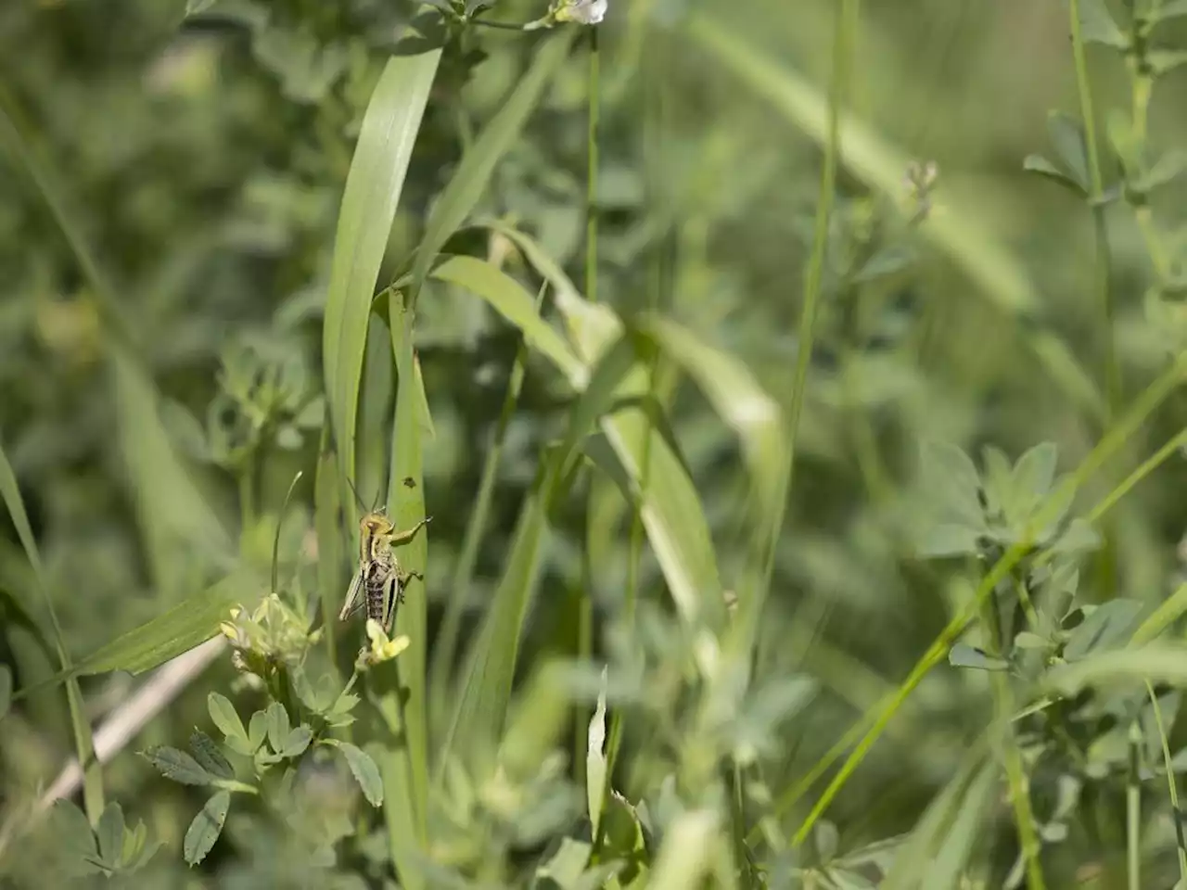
Jaw opening for the green plant stalk located at (592, 298), in metres? Format: JSON
=> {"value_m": 0.002}
